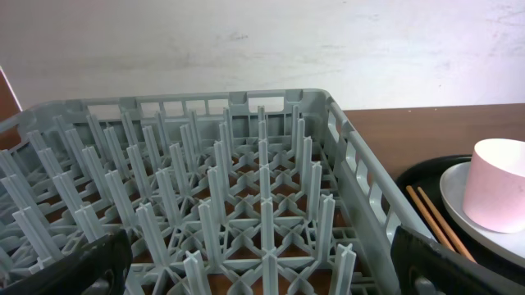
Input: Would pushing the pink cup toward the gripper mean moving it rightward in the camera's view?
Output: no
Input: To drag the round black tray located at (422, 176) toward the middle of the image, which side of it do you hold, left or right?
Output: left
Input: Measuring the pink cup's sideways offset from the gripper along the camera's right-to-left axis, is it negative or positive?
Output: negative
